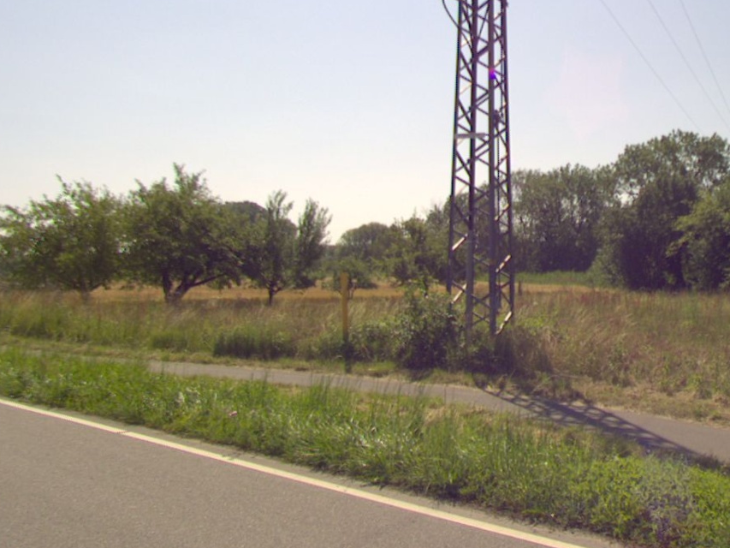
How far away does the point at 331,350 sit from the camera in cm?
1753

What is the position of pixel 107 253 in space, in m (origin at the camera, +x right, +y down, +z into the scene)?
(-9.91, -0.83, 36.18)

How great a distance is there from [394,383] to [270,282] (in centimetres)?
2507

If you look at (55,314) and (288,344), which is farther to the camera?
(55,314)

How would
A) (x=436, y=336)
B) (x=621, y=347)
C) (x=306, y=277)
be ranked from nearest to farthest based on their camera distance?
(x=621, y=347)
(x=436, y=336)
(x=306, y=277)

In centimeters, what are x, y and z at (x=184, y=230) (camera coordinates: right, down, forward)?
(-702, -170, 3609)

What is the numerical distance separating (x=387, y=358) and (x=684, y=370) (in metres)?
6.04

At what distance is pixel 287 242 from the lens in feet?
129

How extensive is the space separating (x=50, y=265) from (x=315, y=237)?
35.1 feet

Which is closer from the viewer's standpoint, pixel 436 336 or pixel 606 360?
pixel 606 360

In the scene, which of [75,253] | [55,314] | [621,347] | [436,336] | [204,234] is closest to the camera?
[621,347]

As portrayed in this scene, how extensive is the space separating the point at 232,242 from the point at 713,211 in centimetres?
2265

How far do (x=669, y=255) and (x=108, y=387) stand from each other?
39.6 m

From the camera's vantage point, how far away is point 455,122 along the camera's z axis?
16.4 metres

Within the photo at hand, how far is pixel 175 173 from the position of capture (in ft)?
136

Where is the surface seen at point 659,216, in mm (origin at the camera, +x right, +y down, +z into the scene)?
(16360, -3122, 45659)

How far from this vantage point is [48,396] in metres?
11.3

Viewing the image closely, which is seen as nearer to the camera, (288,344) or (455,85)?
(455,85)

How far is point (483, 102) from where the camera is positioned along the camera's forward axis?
52.7ft

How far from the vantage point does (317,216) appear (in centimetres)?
4179

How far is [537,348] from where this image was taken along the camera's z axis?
14685 millimetres

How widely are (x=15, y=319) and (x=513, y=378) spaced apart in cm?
1709

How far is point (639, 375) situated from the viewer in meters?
13.1
